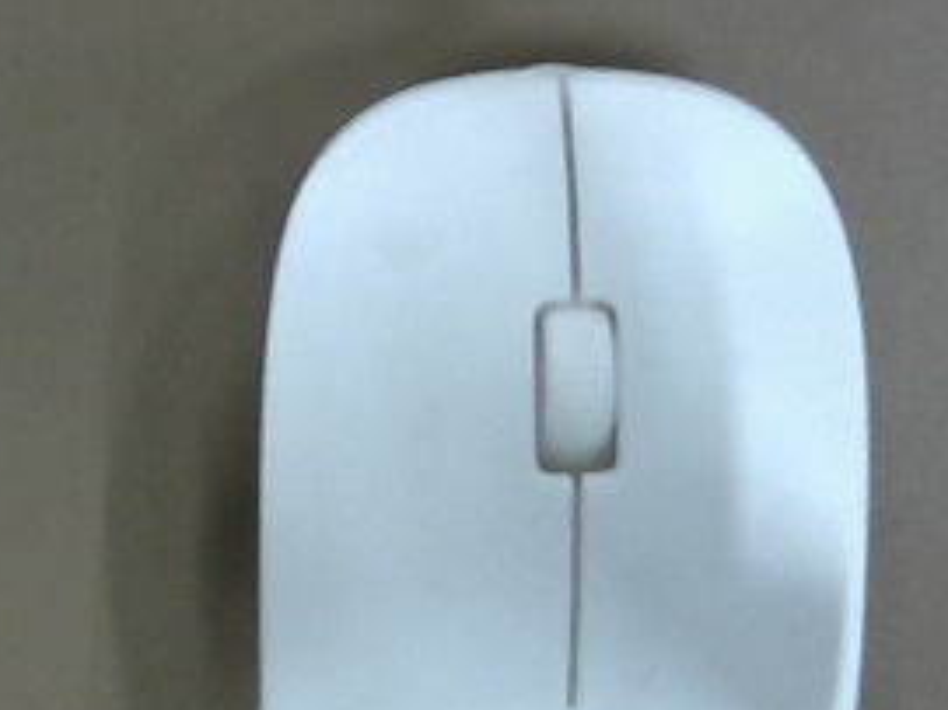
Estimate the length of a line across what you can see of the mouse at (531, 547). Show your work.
True span ~ 5.8 cm
Opposite edges: (260, 547), (865, 547)
Span in pixels = 865 - 260 = 605 px
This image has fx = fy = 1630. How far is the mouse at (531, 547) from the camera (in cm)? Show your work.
Distance from the camera = focal length * true span / span in pixels = 1630 * 5.8 / 605 = 15.6 cm
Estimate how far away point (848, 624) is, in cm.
15.9
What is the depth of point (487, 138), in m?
0.147
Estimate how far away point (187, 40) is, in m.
0.160
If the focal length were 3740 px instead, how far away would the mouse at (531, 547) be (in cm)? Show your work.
Distance from the camera = focal length * true span / span in pixels = 3740 * 5.8 / 605 = 35.9 cm
